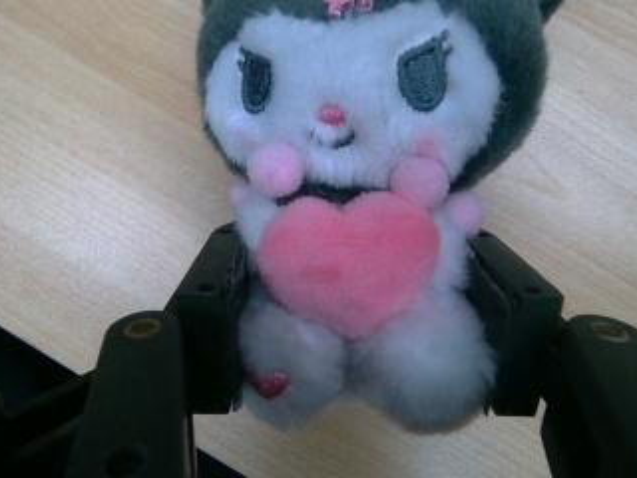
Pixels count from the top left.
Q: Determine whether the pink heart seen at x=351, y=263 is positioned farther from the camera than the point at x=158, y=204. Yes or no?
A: no
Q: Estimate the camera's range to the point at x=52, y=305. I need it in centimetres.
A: 14.4 centimetres
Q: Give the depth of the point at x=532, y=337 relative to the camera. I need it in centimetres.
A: 7.2 centimetres
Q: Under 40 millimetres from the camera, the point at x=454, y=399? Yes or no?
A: no
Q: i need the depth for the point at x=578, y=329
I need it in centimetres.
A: 6.9 centimetres
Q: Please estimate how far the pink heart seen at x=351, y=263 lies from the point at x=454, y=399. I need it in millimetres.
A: 27 millimetres
